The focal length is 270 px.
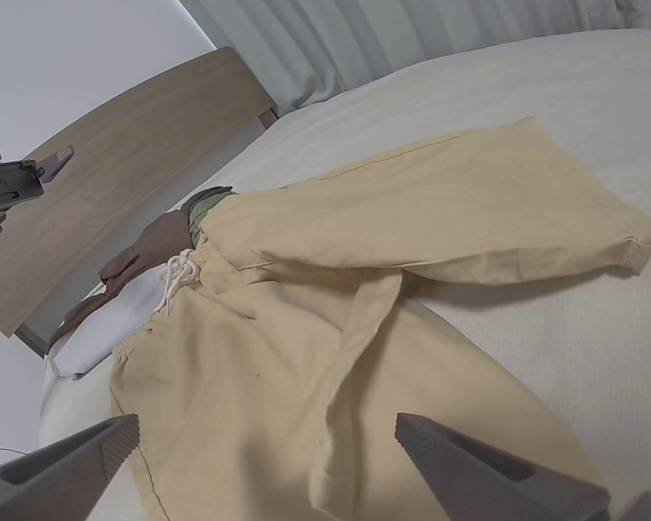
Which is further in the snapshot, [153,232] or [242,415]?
[153,232]

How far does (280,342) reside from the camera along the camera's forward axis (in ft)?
0.582

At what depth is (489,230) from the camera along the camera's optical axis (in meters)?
0.136

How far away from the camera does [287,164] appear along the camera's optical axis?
22.43 inches

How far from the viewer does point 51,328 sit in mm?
602

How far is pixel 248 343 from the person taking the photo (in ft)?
0.659

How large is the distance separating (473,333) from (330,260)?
0.094 m

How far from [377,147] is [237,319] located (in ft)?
1.055

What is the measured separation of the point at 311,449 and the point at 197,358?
5.48 inches

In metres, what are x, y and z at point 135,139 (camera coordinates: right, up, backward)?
(-0.676, 0.467, -0.818)

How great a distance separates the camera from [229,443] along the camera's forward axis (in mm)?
135

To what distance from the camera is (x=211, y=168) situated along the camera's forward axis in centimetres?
107.1

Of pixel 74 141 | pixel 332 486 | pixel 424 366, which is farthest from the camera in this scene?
pixel 74 141

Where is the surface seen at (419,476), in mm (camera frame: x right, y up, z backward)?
(43, -88, -96)

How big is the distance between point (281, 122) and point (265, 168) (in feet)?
2.311

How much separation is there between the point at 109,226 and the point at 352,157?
2.719ft

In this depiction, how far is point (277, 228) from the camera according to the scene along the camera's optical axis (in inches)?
8.50

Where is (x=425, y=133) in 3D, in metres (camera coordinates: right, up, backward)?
(0.143, 0.174, -0.368)

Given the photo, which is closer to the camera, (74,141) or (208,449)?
(208,449)

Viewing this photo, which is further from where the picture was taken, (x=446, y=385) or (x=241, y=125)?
(x=241, y=125)

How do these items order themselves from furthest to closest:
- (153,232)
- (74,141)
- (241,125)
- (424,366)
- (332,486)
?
(241,125)
(74,141)
(153,232)
(424,366)
(332,486)

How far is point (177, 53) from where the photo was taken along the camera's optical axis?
986 mm

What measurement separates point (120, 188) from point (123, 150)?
0.483 ft
